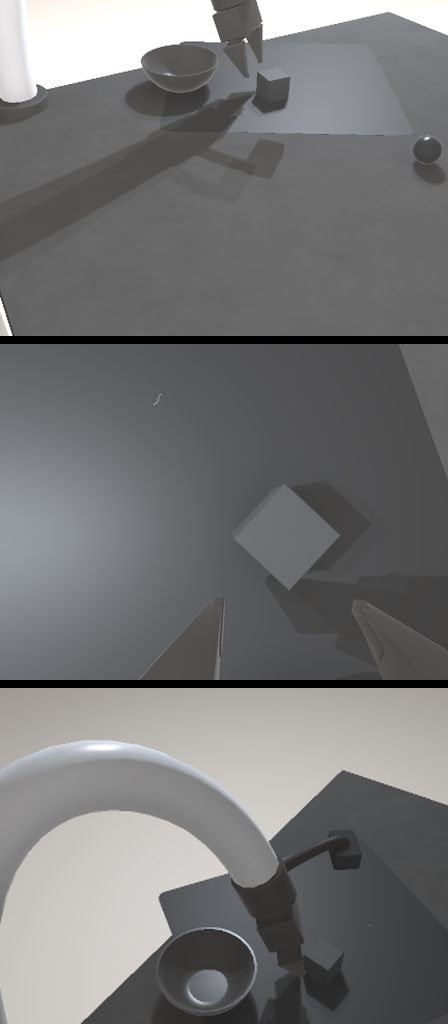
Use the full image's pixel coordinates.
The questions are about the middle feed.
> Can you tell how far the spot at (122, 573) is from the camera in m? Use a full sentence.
The distance from the camera to the spot at (122, 573) comes out to 0.185m.
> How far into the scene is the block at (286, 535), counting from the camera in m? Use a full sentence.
In camera coordinates, the block at (286, 535) has a depth of 0.145m.
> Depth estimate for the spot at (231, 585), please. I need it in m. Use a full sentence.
The spot at (231, 585) sits 0.185m from the camera.
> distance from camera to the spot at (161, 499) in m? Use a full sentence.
From the viewpoint of this photo, the spot at (161, 499) is 0.185m away.
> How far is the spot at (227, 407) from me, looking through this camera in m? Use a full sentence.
From where the picture was taken, the spot at (227, 407) is about 0.185m away.
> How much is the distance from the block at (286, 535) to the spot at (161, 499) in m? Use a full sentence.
The vector from the block at (286, 535) to the spot at (161, 499) has a length of 0.087m.
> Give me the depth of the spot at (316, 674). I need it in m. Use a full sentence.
Looking through the camera, the spot at (316, 674) is about 0.185m away.
